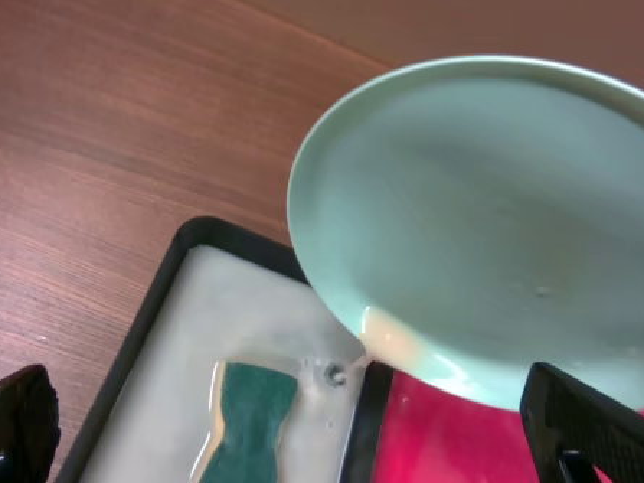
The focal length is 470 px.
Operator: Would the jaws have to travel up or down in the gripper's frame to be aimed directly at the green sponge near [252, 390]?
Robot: Down
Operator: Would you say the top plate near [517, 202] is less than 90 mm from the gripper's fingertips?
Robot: No
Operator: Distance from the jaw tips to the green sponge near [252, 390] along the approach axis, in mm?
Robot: Roughly 170 mm
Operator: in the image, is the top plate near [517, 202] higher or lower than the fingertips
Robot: Higher
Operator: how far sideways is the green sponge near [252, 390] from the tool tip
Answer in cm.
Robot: 2.6 cm to the left
